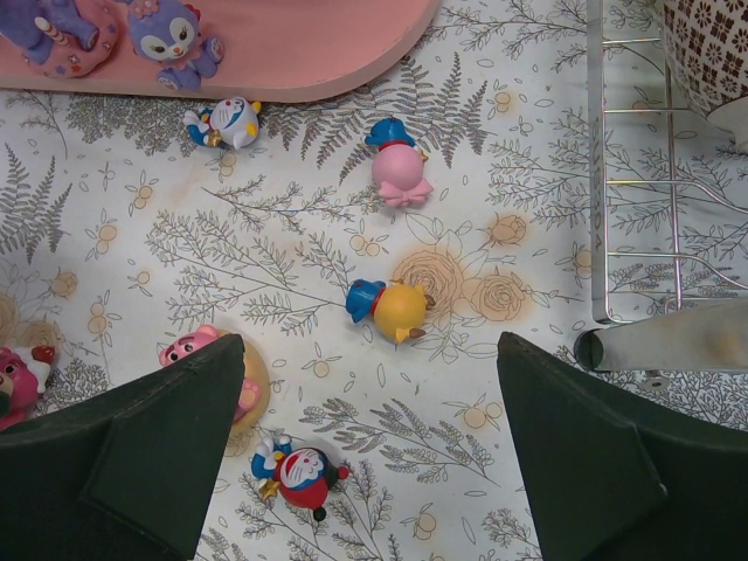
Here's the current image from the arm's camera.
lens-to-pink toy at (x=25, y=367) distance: 27.2 centimetres
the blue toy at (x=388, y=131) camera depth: 26.3 centimetres
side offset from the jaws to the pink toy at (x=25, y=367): left 20.8 centimetres
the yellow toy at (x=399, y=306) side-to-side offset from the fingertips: right 1.4 centimetres
